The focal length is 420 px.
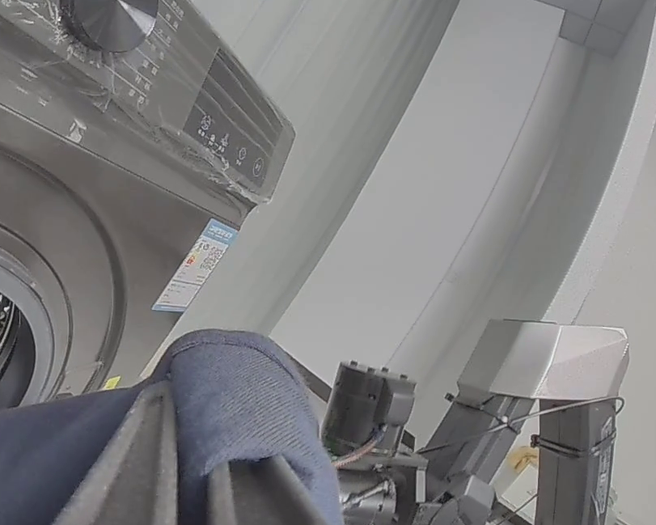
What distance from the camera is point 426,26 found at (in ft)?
7.60

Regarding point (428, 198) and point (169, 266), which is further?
point (428, 198)

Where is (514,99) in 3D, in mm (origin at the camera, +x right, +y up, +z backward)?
(1257, 969, -2617)

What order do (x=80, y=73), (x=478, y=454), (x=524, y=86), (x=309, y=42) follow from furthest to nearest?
(x=524, y=86) > (x=309, y=42) > (x=478, y=454) > (x=80, y=73)

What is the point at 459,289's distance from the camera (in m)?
2.71

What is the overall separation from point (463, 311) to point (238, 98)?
2.59m

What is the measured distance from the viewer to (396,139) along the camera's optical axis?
2.70 metres

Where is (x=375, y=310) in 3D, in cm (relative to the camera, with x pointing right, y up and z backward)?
(29.2, -29.1, -268.4)

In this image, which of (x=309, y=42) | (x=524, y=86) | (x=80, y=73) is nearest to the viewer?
(x=80, y=73)

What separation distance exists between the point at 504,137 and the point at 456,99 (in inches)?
15.03

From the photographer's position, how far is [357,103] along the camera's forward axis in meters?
1.95

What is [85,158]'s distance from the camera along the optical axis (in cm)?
22.2

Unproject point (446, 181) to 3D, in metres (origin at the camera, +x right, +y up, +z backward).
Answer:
(0.750, 0.475, -2.661)

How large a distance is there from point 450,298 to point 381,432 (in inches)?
99.67

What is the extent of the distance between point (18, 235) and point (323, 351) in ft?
8.33

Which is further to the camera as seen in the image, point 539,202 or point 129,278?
point 539,202

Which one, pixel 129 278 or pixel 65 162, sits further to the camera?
pixel 129 278

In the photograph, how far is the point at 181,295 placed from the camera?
1.401 feet

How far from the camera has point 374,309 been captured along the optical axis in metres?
2.69

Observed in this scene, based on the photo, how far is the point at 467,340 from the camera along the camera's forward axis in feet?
8.86

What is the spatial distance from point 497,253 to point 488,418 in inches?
100.32

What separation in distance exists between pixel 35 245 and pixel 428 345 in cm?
267.7

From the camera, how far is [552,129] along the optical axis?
8.677ft
